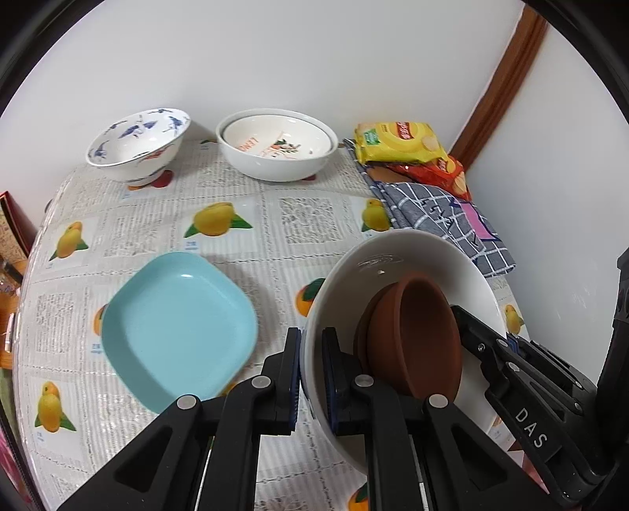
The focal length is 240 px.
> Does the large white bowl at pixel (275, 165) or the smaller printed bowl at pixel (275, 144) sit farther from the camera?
the smaller printed bowl
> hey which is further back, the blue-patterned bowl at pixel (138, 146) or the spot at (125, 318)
the blue-patterned bowl at pixel (138, 146)
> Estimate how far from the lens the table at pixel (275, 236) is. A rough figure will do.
31 centimeters
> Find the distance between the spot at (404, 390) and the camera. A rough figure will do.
8 centimeters
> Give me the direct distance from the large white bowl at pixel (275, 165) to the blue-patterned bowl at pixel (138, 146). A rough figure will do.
28 centimeters
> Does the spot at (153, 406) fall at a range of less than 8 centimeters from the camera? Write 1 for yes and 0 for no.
0
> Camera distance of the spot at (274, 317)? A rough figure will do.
25 centimeters
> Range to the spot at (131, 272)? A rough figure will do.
23 centimeters
